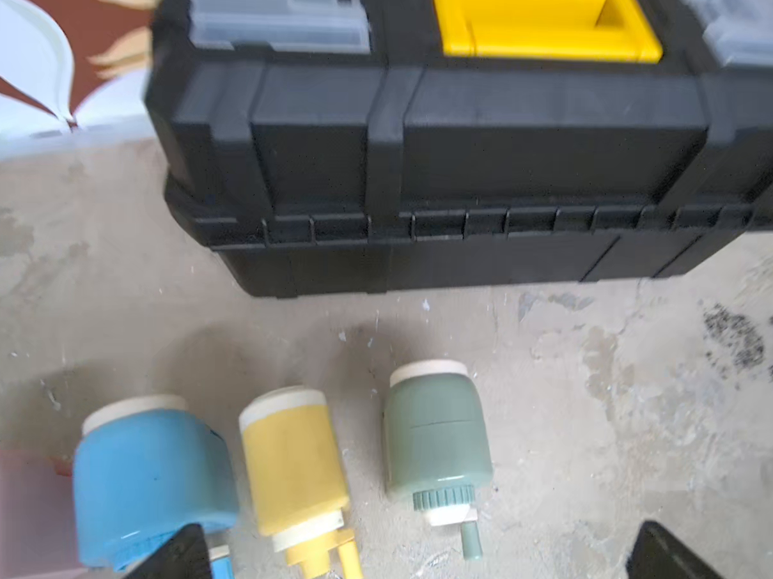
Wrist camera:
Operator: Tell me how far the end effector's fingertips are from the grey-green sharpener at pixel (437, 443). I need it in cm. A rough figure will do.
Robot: 13 cm
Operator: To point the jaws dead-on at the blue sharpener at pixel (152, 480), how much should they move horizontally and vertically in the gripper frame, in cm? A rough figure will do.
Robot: 13 cm left, 7 cm down
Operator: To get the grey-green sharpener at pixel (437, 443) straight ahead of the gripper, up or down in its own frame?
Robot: down
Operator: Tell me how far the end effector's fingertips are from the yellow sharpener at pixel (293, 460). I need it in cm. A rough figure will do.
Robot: 14 cm
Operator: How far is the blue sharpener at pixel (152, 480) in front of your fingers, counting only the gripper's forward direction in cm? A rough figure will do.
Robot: 8 cm
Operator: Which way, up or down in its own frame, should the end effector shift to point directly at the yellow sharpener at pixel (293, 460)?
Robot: down
